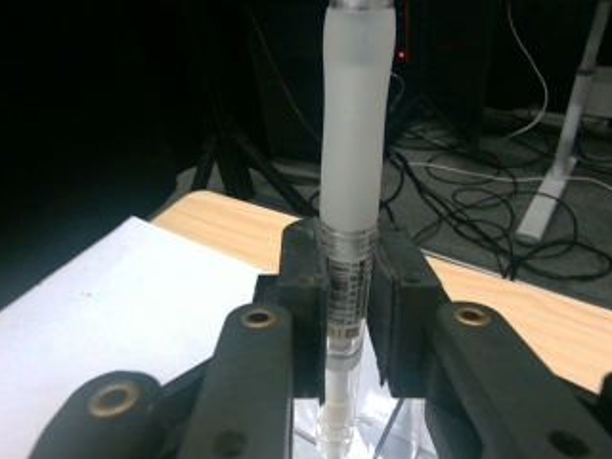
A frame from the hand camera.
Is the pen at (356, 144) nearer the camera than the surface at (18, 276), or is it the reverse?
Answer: The pen at (356, 144).
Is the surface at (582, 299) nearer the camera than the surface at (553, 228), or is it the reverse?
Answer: The surface at (582, 299).
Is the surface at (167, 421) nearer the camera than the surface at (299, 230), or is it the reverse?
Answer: The surface at (167, 421).
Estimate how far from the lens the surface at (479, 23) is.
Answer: About 122.5 centimeters.
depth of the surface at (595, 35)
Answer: About 111.8 centimeters.
